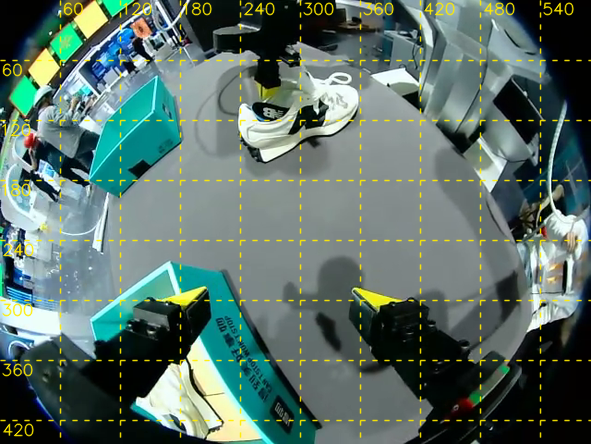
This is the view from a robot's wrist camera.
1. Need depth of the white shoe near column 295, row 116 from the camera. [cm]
about 32.0 cm
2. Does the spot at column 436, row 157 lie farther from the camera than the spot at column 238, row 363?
yep
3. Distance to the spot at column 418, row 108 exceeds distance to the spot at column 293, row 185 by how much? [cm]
about 27.7 cm
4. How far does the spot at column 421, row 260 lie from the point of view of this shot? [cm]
about 28.2 cm
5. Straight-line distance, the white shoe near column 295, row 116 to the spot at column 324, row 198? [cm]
about 16.1 cm
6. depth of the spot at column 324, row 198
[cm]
about 34.8 cm
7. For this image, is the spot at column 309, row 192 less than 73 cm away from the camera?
yep
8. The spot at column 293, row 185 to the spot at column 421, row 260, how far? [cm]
about 27.8 cm
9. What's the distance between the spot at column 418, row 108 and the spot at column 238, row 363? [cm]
about 106.7 cm
